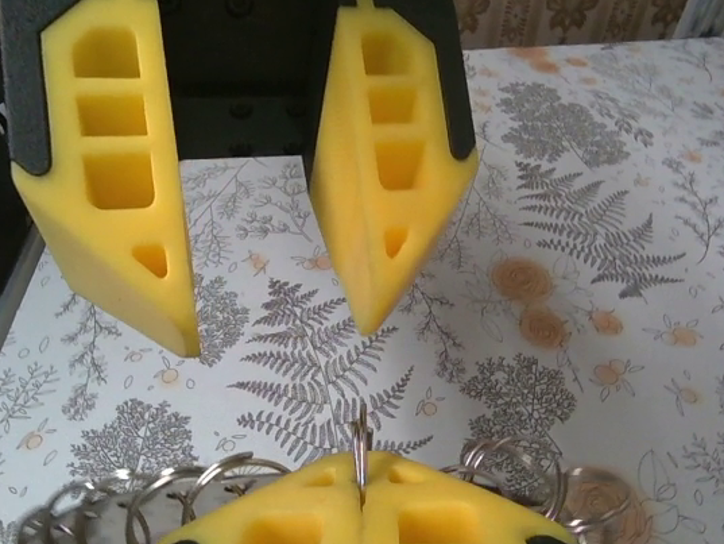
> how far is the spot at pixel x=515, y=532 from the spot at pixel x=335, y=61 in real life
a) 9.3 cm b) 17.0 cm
a)
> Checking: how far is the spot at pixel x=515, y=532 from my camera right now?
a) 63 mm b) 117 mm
a)
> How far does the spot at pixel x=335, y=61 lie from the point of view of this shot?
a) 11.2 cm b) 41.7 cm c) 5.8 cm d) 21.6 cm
a)
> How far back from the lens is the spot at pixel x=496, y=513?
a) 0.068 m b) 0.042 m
a)
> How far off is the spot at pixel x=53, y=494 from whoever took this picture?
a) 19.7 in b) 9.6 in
b)
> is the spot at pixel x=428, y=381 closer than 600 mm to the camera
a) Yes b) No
a)
